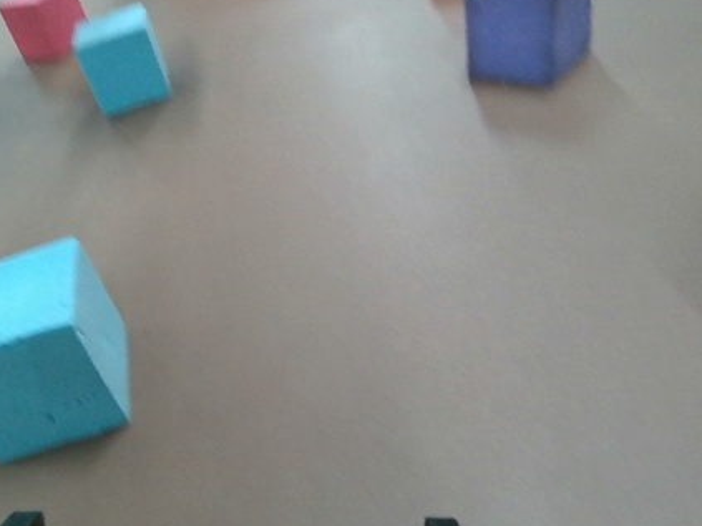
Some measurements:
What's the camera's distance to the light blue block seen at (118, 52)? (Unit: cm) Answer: around 50.3cm
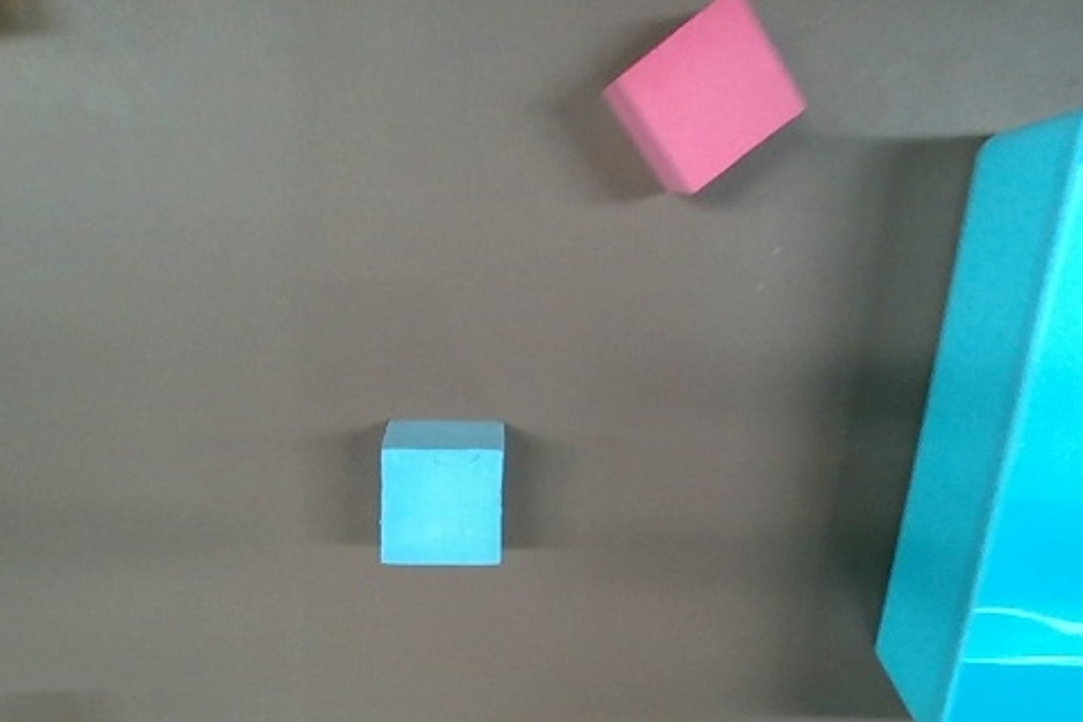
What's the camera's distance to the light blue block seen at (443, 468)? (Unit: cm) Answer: around 42.4cm
